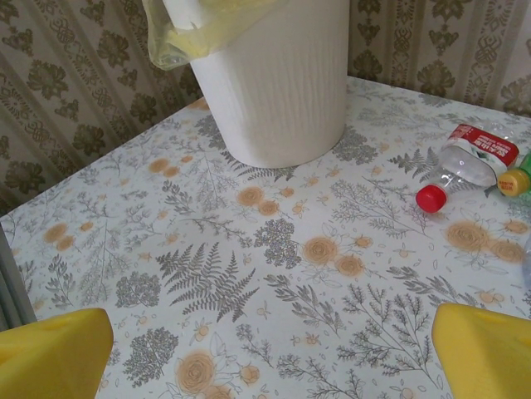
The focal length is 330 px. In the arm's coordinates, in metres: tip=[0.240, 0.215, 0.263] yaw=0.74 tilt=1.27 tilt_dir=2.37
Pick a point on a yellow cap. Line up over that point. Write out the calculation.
Yellow cap: at (518, 179)
Spot straight below the gripper: below the image
Gap right in the image ≈ 0.257 m
Gap up in the image ≈ 0.237 m
Image right, in the arm's axes = (cos(yaw), sin(yaw)) = (cos(0.74), sin(0.74)) = (0.738, 0.674)
Image up, in the arm's axes = (-sin(yaw), cos(yaw)) = (-0.674, 0.738)
Move = gap right × image right + gap up × image up = 0.257 × (0.738, 0.674) + 0.237 × (-0.674, 0.738) = (0.030, 0.348) m
Goal = tip + move = (0.240, 0.215) + (0.030, 0.348) = (0.270, 0.563) m
Distance to move = √(0.030² + 0.348²) = 0.349 m
Lined up before the move (within 0.02 m)? 0.349 ≥ 0.02, so no
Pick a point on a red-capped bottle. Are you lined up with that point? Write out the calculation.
Red-capped bottle: at (465, 166)
Spot straight below the gripper: below the image
Gap right in the image ≈ 0.219 m
Gap up in the image ≈ 0.282 m
Image right, in the arm's axes = (cos(yaw), sin(yaw)) = (cos(0.74), sin(0.74)) = (0.738, 0.674)
Image up, in the arm's axes = (-sin(yaw), cos(yaw)) = (-0.674, 0.738)
Move = gap right × image right + gap up × image up = 0.219 × (0.738, 0.674) + 0.282 × (-0.674, 0.738) = (-0.028, 0.356) m
Goal = tip + move = (0.240, 0.215) + (-0.028, 0.356) = (0.212, 0.571) m
Distance to move = √((-0.028)² + 0.356²) = 0.357 m
Lined up (within 0.02 m)? 0.357 ≥ 0.02, so no
